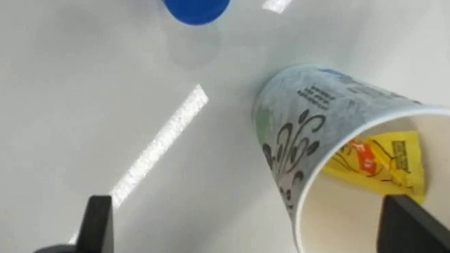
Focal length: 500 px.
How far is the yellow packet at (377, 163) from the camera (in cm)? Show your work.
Real size ≈ 3.2 cm
Endpoints: (371, 191), (384, 132)
Apparent size = √((384 − 371)² + (191 − 132)²) = 60 px
Depth = focal length × real size / apparent size = 500 × 3.2 / 60 = 26.7 cm
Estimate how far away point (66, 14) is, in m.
0.267
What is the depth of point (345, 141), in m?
0.189
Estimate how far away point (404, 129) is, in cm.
25.0
